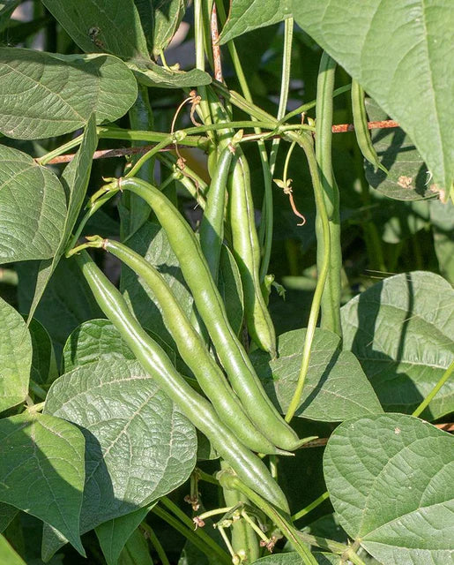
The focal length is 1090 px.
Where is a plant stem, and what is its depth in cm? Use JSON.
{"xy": [323, 267], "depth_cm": 52.3}
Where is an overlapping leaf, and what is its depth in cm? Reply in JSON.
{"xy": [122, 436], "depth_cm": 49.4}
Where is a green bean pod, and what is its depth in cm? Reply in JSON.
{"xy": [215, 315], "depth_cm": 49.5}
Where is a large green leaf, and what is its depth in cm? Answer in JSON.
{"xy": [75, 202], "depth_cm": 47.9}
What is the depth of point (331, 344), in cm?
52.5
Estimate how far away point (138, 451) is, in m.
0.49
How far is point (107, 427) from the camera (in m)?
0.50
